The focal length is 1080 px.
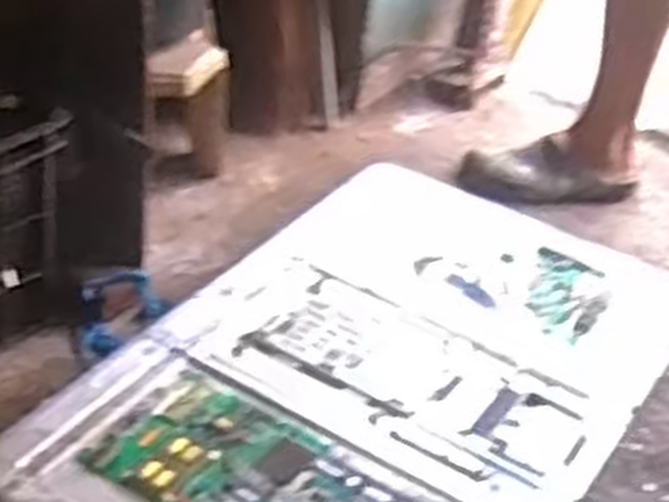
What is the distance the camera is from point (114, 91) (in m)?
1.330

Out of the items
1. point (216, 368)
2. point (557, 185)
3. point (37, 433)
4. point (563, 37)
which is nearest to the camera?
point (37, 433)

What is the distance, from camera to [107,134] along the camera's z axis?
1354mm

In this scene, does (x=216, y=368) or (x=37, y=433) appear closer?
(x=37, y=433)

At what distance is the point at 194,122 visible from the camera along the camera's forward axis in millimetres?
1687

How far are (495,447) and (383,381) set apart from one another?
0.519ft

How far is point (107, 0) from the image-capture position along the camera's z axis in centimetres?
127.3

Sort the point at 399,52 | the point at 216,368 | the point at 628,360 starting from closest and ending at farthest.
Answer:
the point at 216,368, the point at 628,360, the point at 399,52

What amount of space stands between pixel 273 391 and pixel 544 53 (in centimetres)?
123.3

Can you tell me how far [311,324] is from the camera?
1.426 metres

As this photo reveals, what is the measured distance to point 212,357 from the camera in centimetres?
134.9

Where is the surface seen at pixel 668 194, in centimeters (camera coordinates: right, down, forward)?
(56.7, -9.3, 194.7)

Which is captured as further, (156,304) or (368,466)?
(156,304)

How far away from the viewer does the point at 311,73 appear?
1.923 m

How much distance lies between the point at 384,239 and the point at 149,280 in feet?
1.231

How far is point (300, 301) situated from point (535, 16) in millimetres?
1063

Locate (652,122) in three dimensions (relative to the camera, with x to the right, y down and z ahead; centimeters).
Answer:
(63.2, -25.4, 229.1)

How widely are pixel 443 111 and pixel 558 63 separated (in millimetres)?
355

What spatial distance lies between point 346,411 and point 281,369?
10.2cm

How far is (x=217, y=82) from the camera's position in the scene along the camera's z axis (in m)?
1.634

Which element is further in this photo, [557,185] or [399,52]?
[399,52]

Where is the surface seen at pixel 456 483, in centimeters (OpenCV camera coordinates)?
(13.7, 26.3, 123.1)

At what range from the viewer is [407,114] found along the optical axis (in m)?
2.035
